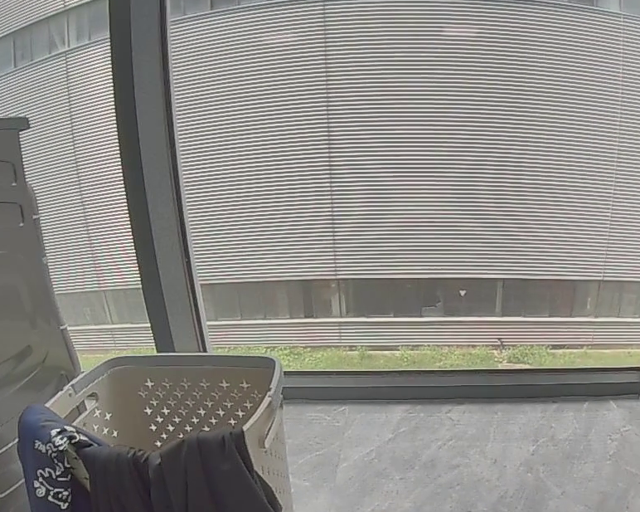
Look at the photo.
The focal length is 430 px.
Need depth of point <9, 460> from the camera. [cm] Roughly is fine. About 70 centimeters
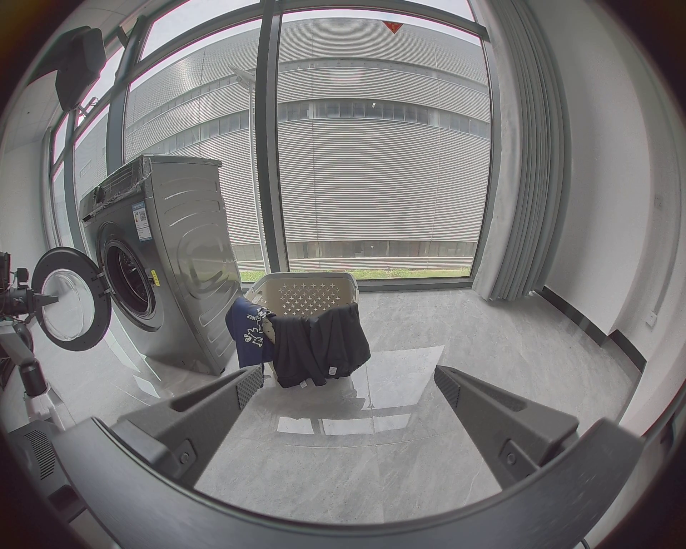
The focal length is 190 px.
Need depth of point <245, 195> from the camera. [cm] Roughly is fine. About 105 centimeters
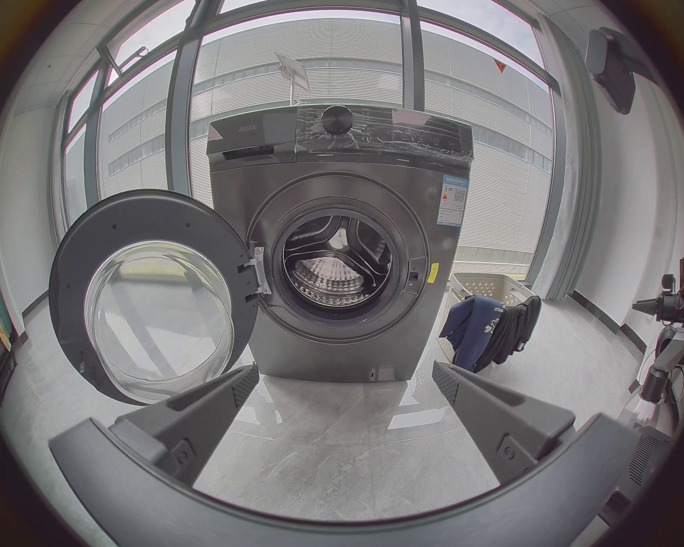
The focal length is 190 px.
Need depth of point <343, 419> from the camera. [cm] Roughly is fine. About 52 centimeters
